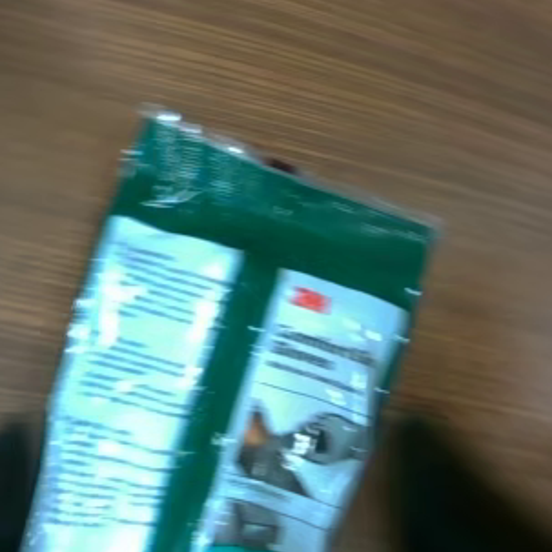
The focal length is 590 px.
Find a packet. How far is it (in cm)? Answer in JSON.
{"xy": [245, 306], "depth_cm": 23.4}
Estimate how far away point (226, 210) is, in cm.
23.8
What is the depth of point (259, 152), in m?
0.255
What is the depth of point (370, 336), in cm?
24.7
